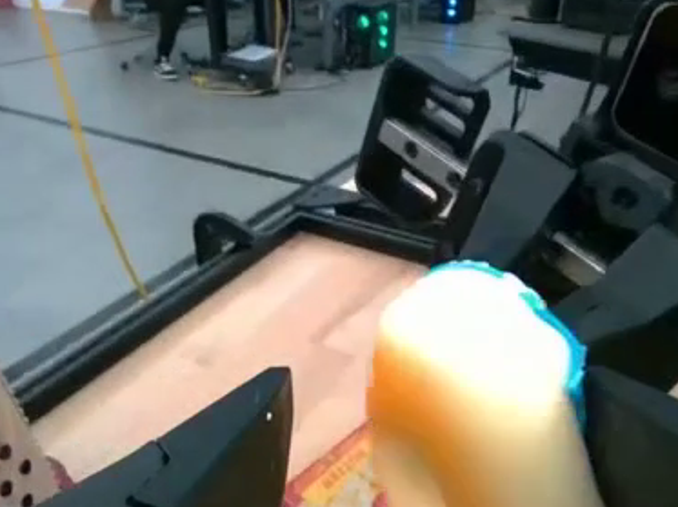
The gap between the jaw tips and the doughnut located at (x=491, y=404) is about 0.6 in.
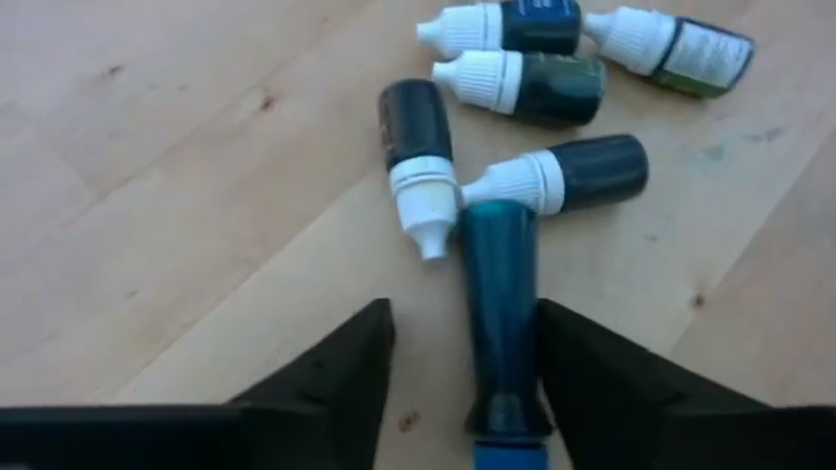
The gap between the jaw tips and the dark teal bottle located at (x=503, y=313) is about 0.6 in.
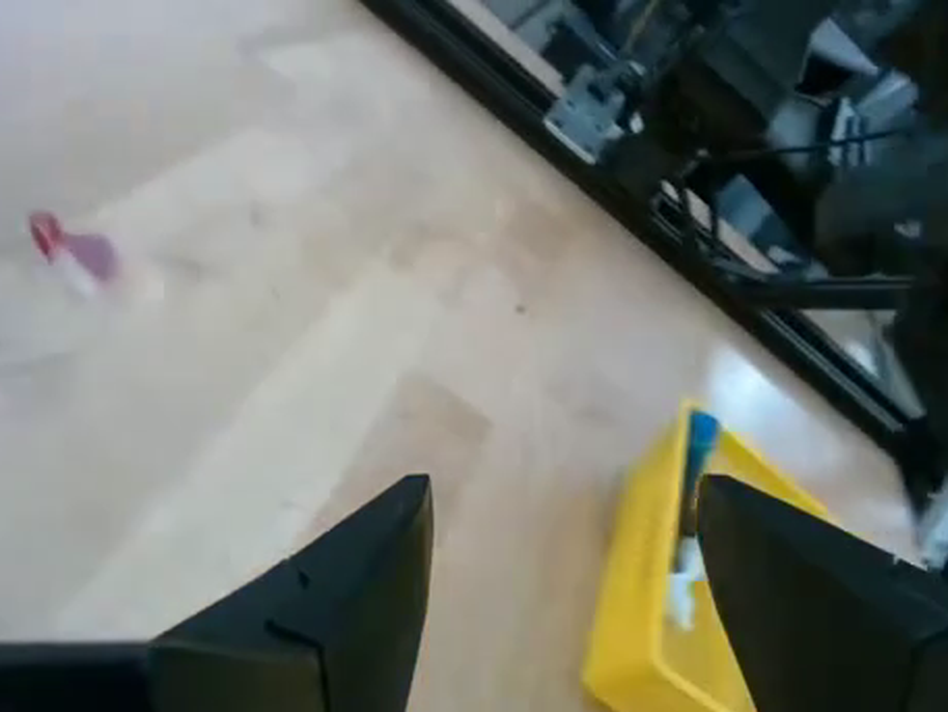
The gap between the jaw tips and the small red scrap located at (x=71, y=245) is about 9.2 in.
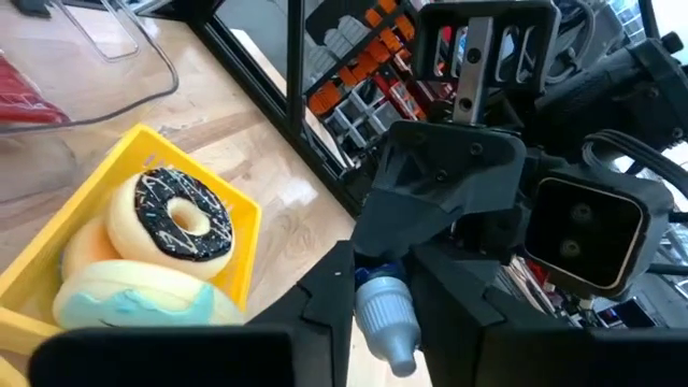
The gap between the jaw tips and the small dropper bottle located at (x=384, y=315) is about 0.9 in.
